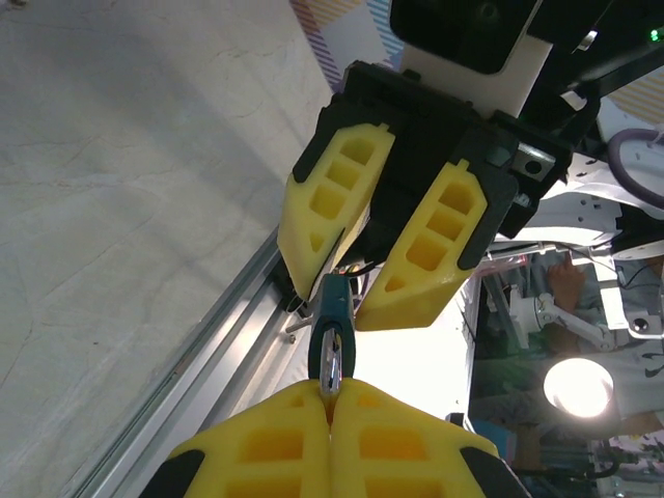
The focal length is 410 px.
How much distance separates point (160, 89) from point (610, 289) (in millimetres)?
769

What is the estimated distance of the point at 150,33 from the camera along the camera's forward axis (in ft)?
1.175

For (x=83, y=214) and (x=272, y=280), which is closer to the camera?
(x=83, y=214)

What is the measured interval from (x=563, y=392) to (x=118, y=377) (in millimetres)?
881

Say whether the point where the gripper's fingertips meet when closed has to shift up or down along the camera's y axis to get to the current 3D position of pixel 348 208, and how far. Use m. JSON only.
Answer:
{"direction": "up", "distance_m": 0.049}

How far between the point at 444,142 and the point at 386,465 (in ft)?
0.406

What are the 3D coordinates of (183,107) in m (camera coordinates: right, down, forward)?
(-0.132, -0.132, 0.373)

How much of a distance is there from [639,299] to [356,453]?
849mm

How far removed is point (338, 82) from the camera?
70.3 cm

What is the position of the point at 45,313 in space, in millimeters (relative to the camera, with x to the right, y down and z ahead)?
(-173, 39, 248)

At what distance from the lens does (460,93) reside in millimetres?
159

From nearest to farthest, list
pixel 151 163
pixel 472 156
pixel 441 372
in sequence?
pixel 472 156
pixel 151 163
pixel 441 372

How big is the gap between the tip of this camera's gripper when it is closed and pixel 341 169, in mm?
78

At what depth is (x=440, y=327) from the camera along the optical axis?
0.808 m

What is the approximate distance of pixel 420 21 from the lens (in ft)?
0.416

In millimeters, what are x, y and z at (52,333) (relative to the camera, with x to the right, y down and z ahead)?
(-169, 51, 250)

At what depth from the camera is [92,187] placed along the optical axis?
0.289m

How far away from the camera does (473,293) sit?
1.059 m

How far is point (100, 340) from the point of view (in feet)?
0.893

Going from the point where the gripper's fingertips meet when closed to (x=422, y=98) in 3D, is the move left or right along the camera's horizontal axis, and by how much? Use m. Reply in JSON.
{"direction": "right", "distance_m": 0.035}

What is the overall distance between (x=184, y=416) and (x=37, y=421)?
0.331 ft

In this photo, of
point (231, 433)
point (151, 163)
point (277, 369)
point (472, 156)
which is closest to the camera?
point (231, 433)

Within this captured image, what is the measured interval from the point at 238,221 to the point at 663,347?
2.659 ft

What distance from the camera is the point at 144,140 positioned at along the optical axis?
33.2cm

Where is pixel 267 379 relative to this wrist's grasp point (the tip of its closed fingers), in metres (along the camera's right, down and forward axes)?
(-0.058, 0.089, 0.299)

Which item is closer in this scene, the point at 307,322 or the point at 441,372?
the point at 307,322

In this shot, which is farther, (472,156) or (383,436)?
(472,156)
